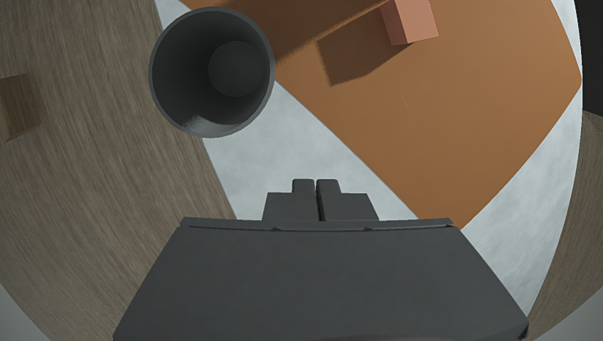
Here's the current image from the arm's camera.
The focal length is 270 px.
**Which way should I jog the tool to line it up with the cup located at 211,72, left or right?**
Left

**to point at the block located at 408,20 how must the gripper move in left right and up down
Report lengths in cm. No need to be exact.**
Right by 8 centimeters / up by 11 centimeters

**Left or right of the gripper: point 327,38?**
Right

